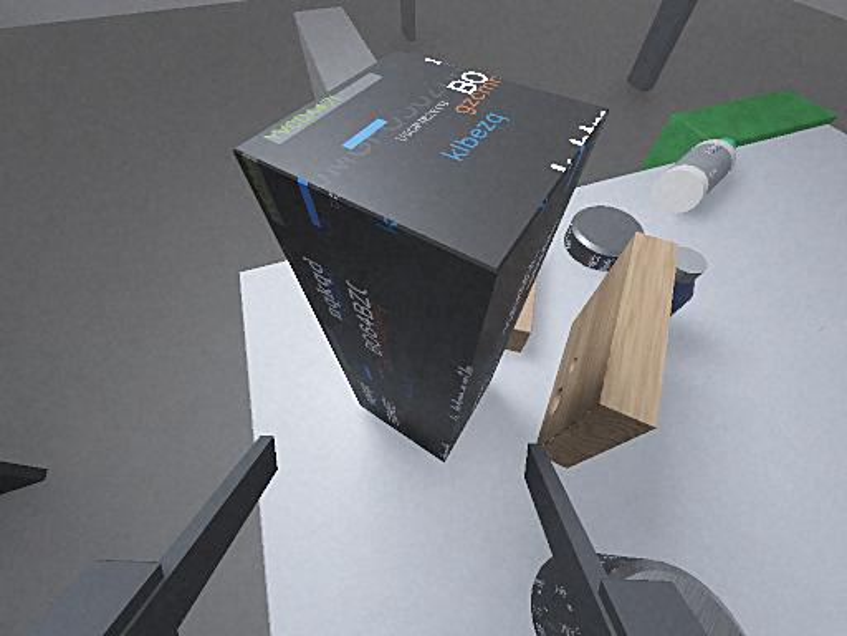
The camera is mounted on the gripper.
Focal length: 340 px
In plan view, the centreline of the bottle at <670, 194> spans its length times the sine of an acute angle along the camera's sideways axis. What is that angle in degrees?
Approx. 48 degrees
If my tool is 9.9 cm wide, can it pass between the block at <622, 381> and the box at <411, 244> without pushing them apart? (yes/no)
No
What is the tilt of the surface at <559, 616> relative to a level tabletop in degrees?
Approx. 90 degrees
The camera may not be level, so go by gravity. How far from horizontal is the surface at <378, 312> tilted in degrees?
Approx. 90 degrees
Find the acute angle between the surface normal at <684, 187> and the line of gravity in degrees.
Approx. 90 degrees
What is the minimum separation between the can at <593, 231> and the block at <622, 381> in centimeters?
Approx. 8.4 cm
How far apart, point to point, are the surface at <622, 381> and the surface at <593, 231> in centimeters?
Approx. 26.2 cm
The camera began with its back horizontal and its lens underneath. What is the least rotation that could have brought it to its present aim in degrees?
Approx. 32 degrees
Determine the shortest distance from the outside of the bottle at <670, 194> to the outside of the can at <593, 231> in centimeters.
Approx. 8.8 cm
